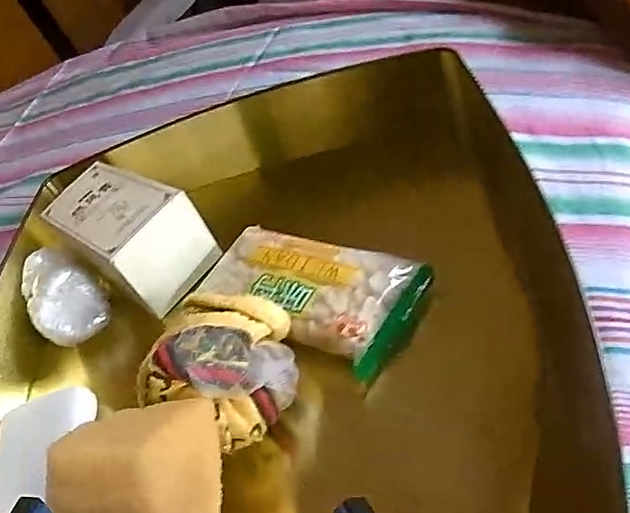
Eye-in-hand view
camera to the spot at pixel 336,161 distance pls
Close to 32.7 centimetres.
Estimate depth: the spot at pixel 340,454.
It's 20.7 centimetres away.
Is the camera more than 10 centimetres away from the spot at pixel 51,413?
yes
how far away is the spot at pixel 172,177 from the camera in this shot
About 34.4 centimetres from the camera.
What's the depth to the spot at pixel 501,368?
21.3 centimetres from the camera.
